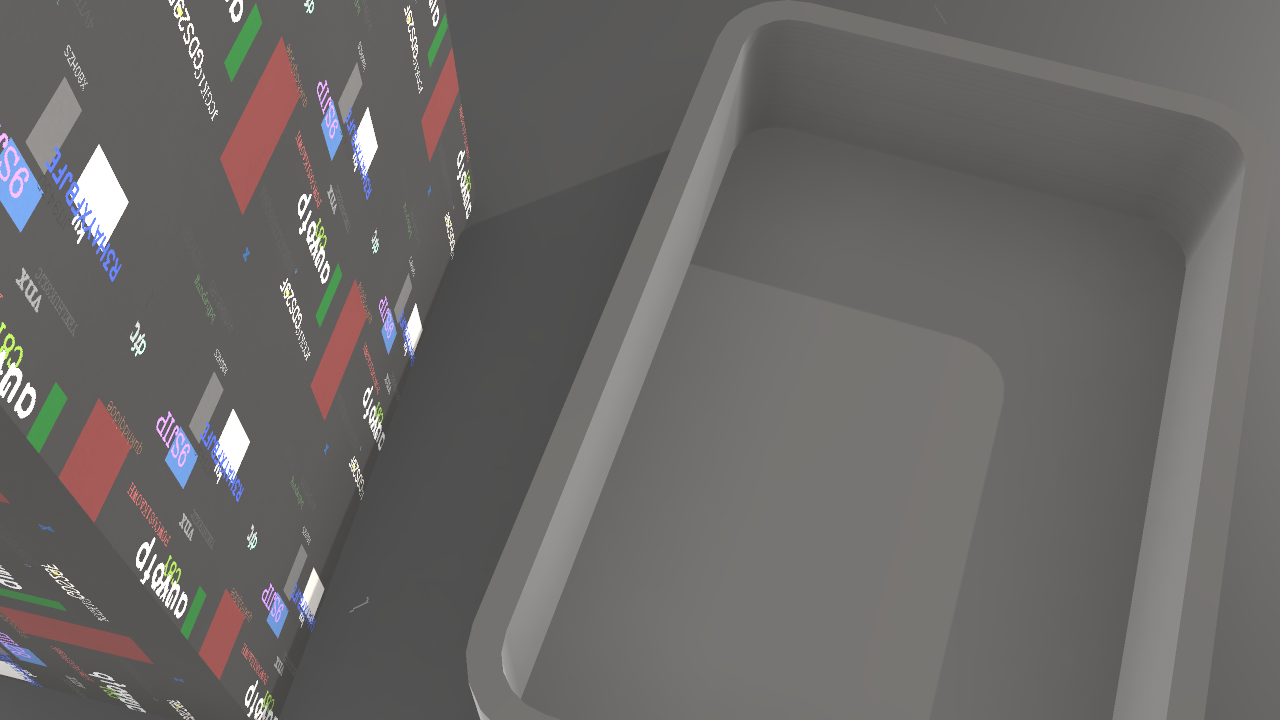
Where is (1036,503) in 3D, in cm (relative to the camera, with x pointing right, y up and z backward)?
(9.8, -3.6, -34.7)

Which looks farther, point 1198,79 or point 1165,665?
point 1198,79

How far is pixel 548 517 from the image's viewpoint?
0.297m

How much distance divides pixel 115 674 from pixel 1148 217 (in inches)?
11.45

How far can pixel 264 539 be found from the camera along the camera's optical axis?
0.289 m

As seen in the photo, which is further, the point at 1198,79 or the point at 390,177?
the point at 1198,79

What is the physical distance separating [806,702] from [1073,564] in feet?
0.246

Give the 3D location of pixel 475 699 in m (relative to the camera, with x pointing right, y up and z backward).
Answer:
(-0.033, -0.068, -0.280)

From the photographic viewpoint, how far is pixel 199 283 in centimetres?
23.4

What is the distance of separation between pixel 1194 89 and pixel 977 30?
0.067 m

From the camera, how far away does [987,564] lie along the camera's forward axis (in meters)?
0.339

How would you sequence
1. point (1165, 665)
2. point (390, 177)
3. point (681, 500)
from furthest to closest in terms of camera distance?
point (681, 500)
point (390, 177)
point (1165, 665)

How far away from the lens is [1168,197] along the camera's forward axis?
38.1cm

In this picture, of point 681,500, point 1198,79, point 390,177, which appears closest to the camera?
point 390,177

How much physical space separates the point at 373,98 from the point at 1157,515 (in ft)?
0.675

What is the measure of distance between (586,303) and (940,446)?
10.2cm

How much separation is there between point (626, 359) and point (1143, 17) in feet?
0.723

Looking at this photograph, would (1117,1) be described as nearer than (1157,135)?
No

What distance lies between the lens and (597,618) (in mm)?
331

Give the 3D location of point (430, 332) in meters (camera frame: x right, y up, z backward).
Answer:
(-0.056, 0.007, -0.376)

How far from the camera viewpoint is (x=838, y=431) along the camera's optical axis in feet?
1.173

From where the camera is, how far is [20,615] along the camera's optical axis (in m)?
0.274

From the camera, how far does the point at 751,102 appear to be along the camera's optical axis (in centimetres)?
39.6
